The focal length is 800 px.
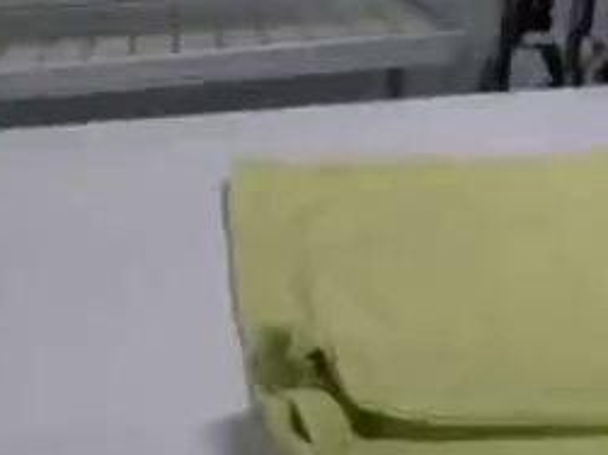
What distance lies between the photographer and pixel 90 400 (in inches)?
10.87

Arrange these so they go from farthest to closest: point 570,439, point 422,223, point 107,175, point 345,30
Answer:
point 345,30 → point 107,175 → point 422,223 → point 570,439

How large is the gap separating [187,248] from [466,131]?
0.727 feet

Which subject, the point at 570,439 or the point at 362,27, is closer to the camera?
the point at 570,439

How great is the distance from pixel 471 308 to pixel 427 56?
76.2cm

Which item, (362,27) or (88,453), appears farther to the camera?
(362,27)

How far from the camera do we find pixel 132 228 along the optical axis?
405 mm

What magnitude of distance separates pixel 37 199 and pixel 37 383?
184mm

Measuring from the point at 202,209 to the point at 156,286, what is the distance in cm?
8.3

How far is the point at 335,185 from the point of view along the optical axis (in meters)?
0.435

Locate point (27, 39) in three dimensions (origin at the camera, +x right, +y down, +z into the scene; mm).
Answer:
(-379, -255, 1109)

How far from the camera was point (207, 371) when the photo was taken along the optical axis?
0.289 meters

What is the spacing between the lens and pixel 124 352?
30.3 centimetres

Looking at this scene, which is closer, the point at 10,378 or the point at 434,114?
the point at 10,378

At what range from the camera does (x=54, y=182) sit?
47.0 cm

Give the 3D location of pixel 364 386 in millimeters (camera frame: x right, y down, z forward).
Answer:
(21, 55, 271)

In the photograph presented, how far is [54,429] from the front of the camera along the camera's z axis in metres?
0.261

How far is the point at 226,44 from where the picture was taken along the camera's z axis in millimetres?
1084

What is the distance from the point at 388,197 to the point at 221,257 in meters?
0.098

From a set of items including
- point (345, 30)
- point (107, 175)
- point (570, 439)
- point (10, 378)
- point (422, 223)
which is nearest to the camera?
point (570, 439)

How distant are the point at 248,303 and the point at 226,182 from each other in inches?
5.49

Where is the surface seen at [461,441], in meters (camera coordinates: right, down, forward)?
(0.050, 0.068, 0.249)

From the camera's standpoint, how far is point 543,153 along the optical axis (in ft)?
1.545
